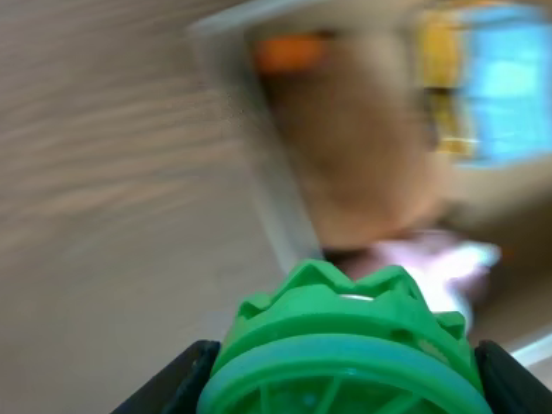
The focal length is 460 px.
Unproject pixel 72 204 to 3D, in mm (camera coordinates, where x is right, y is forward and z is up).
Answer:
(-126, 306, 1)

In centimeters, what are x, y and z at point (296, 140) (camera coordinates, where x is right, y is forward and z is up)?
(1.4, 29.6, 4.3)

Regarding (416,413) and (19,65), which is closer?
(416,413)

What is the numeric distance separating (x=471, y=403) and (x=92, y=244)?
27.8 cm

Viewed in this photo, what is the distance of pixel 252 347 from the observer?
0.07 meters

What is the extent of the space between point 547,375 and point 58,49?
1.252ft

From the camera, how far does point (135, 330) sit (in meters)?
0.30

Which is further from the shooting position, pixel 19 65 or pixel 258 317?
pixel 19 65

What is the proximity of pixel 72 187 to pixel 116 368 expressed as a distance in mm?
116

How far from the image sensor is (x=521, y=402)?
0.06 metres

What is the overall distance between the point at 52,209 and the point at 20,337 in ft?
0.27

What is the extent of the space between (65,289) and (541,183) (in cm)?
31.4

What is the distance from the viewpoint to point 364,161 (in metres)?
0.29

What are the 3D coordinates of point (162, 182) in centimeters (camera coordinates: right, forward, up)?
(-7.0, 30.3, 1.6)

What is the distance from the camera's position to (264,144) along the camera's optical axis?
0.979ft

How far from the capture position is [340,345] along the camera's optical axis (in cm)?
6.6

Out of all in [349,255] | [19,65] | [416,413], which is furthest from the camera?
[19,65]

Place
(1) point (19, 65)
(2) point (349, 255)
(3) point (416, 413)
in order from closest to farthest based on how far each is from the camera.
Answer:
(3) point (416, 413) → (2) point (349, 255) → (1) point (19, 65)

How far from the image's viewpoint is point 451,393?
6.2cm

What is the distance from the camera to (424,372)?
0.06m

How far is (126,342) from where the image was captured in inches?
11.81
